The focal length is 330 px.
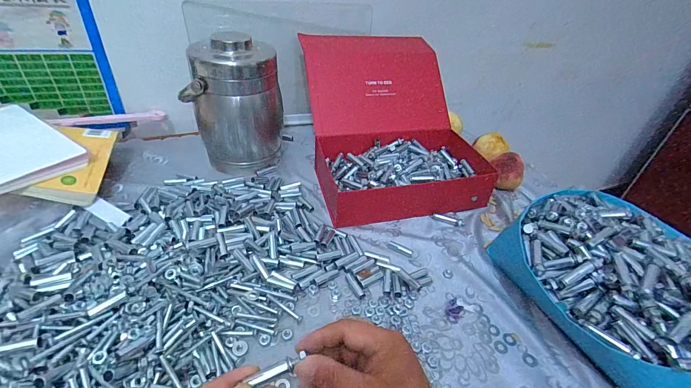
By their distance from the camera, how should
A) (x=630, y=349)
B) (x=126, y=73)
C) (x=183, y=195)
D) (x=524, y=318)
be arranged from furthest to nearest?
(x=126, y=73)
(x=183, y=195)
(x=524, y=318)
(x=630, y=349)

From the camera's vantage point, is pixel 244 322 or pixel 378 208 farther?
pixel 378 208

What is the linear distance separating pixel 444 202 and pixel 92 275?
526mm

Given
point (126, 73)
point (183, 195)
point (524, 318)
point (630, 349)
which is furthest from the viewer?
point (126, 73)

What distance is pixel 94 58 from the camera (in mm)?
615

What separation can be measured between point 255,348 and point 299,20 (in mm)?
667

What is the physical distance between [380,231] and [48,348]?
0.43 metres

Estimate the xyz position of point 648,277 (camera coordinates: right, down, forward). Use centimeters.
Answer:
(33.2, 9.2, 35.8)

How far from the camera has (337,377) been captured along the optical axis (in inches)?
10.24

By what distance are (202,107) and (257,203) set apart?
0.20m

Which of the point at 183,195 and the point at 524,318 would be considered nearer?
the point at 524,318

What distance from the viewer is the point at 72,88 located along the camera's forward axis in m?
0.63

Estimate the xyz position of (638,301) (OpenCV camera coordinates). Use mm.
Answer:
(312, 114, 348)

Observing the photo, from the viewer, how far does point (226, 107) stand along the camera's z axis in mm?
580

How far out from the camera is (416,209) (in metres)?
0.58

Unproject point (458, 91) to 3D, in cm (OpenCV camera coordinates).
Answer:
(38.6, -35.2, 112.0)

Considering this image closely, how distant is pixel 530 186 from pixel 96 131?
33.87 inches

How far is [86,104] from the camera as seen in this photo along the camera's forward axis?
65.5 centimetres

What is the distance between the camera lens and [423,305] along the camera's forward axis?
17.52 inches

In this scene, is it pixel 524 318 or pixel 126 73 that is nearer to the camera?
pixel 524 318

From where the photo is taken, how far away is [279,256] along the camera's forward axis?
1.560ft

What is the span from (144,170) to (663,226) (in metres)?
0.85

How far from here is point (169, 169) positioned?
25.28 inches
